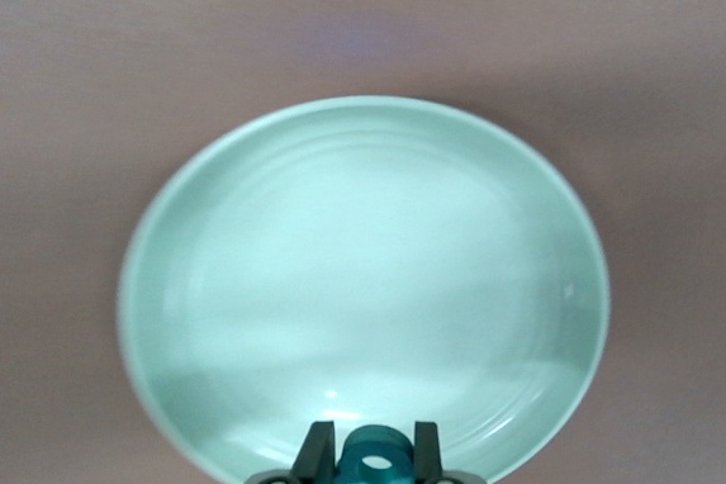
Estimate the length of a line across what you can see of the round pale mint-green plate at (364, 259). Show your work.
Physical size ≈ 19.0 cm
Edge pixels: (120, 296), (607, 284)
Size in the image = √((607 − 120)² + (296 − 284)²) = 487 px
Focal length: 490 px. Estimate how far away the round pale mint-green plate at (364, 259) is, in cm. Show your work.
Distance from the camera = focal length × physical size ÷ size in the image = 490 × 19.0 ÷ 487 = 19.1 cm
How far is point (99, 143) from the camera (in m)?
0.185
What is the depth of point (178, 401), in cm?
21.3
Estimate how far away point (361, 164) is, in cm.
19.3
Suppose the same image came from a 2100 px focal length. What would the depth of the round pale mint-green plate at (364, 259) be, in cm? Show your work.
Distance from the camera = focal length × physical size ÷ size in the image = 2100 × 19.0 ÷ 487 = 81.9 cm
